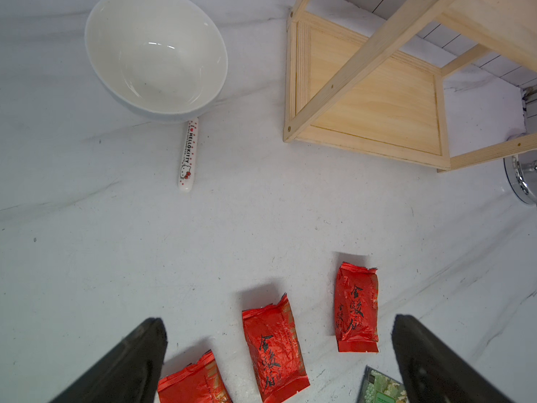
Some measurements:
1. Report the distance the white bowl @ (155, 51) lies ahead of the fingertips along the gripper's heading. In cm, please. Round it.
Approximately 24 cm.
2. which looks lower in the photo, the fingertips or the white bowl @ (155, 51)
The fingertips.
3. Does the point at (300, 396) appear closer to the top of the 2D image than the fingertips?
No.
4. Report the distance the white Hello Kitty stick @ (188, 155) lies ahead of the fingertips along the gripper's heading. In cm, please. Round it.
Approximately 19 cm.
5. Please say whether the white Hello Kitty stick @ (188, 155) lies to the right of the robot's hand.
No.
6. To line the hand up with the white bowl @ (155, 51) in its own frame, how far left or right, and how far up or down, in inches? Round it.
5 in left, 4 in up.
